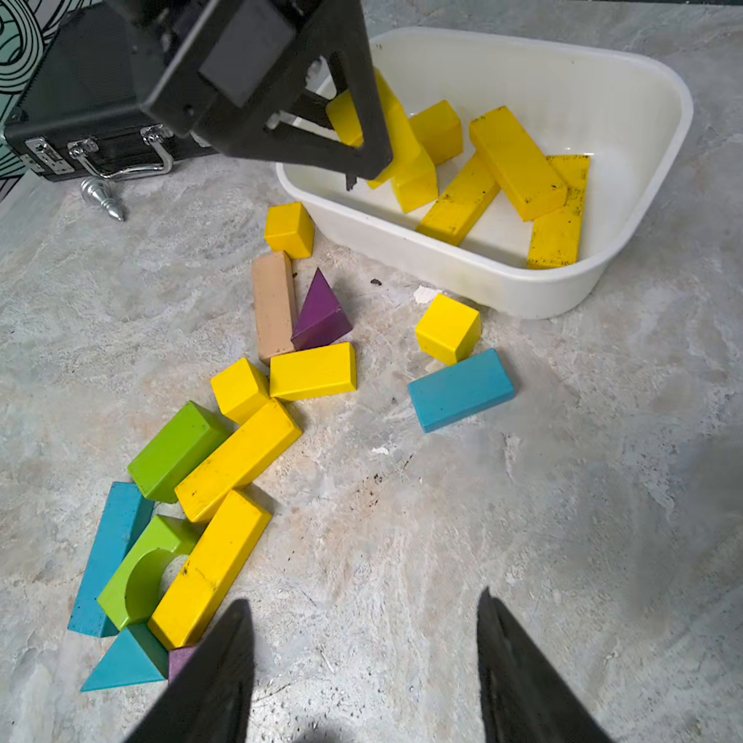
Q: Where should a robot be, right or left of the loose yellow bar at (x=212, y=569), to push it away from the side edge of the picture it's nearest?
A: Left.
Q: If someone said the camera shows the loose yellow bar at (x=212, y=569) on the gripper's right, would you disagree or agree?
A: Disagree.
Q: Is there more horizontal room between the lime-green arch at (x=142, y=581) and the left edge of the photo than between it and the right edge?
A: No.
